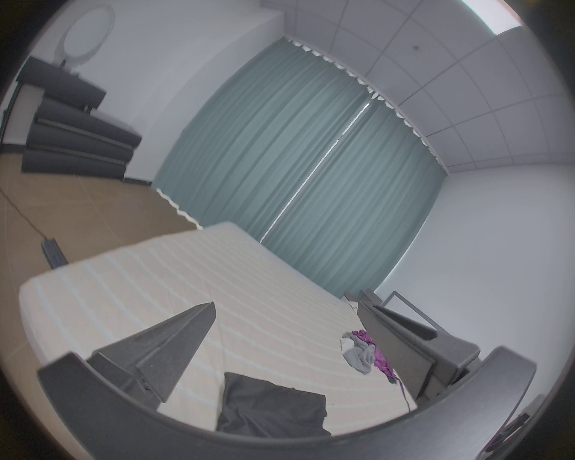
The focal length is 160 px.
What is the depth value of the spot at (289,338)?
Answer:
0.55 metres, roughly.
What is the depth value of the spot at (338,163)?
Answer:
1.65 metres, roughly.
What is the depth value of the spot at (271,325)?
Answer:
0.56 metres, roughly.
